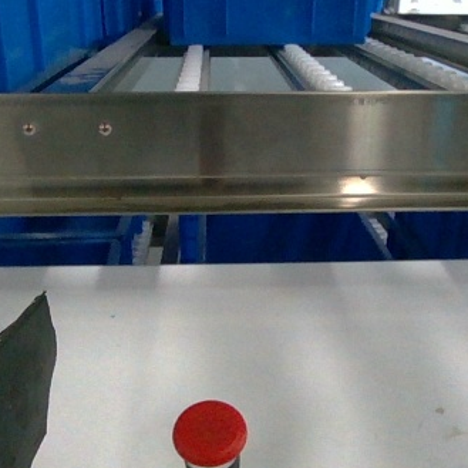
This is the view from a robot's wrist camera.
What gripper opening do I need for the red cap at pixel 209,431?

1.5 inches

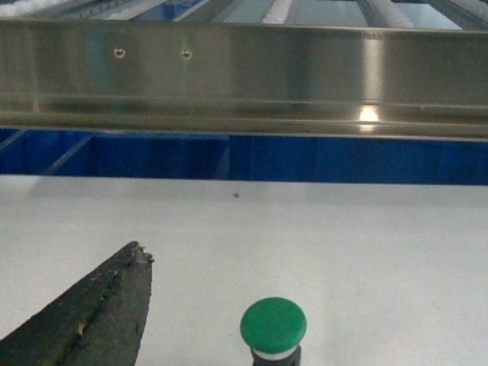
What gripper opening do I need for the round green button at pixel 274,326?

1.5 inches

